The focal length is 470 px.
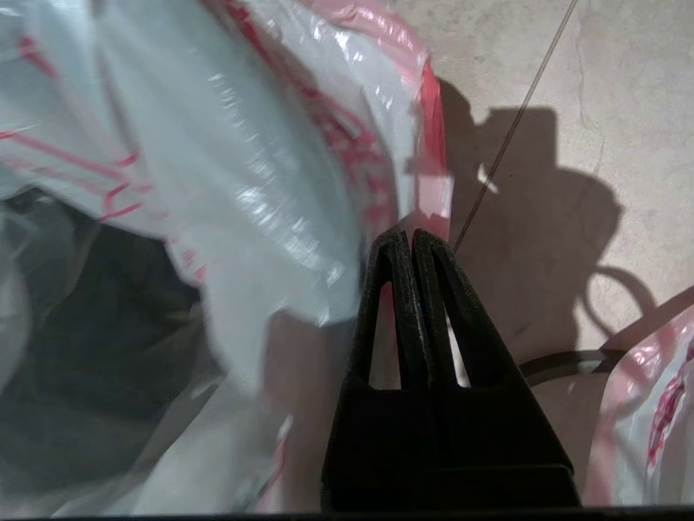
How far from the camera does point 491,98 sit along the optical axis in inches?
13.23

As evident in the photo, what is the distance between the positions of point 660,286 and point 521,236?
102mm

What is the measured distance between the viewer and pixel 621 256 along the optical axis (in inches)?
12.63

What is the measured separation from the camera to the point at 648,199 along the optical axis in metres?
0.310

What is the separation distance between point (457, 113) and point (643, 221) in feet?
0.504

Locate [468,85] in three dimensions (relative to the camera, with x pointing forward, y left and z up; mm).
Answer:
(340, -91, 130)

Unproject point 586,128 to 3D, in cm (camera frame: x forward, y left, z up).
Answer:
(31.7, -16.9, 9.3)

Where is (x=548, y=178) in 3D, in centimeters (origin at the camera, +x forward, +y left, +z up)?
(33.0, -14.7, 6.0)

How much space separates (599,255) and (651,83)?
12.1cm

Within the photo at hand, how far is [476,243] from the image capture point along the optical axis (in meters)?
0.354

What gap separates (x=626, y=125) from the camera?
1.012ft

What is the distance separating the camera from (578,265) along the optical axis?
1.088ft

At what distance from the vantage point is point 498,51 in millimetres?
330

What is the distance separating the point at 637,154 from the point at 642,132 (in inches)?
0.58

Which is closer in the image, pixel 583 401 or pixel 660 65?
pixel 660 65

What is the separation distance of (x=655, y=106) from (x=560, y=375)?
0.203 metres

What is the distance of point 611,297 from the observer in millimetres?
327

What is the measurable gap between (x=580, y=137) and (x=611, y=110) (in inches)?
1.04

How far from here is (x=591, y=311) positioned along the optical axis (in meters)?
0.333
